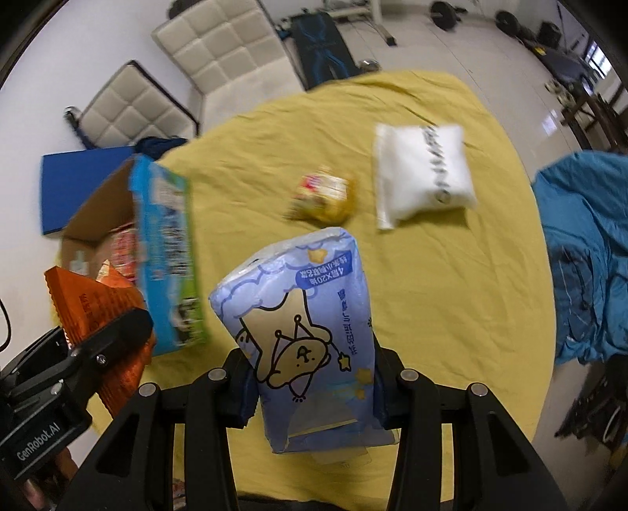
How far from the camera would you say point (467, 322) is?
219 millimetres

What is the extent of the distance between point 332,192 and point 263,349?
19.2 centimetres

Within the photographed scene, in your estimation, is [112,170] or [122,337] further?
[112,170]

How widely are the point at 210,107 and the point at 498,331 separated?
108.8 cm

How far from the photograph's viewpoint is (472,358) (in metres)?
0.211

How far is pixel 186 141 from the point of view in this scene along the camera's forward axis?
769 millimetres

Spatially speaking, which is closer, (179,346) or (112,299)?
(112,299)

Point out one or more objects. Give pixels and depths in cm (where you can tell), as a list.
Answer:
- pale blue tissue pack [306, 322]: 8.5 cm
- cardboard box [165, 251]: 25.9 cm
- blue garment [589, 251]

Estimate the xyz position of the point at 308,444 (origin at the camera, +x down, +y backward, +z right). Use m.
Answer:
(0.084, -0.085, -0.002)

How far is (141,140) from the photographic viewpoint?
2.375 feet

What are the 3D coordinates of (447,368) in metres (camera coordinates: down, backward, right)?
(0.121, -0.218, 0.147)

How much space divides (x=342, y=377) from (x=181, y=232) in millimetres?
302

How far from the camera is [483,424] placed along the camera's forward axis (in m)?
0.046

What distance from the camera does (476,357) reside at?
0.210m

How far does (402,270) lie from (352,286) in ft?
0.599

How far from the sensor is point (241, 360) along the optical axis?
0.086m

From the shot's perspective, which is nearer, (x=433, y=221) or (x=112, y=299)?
(x=112, y=299)

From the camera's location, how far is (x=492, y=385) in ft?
0.650
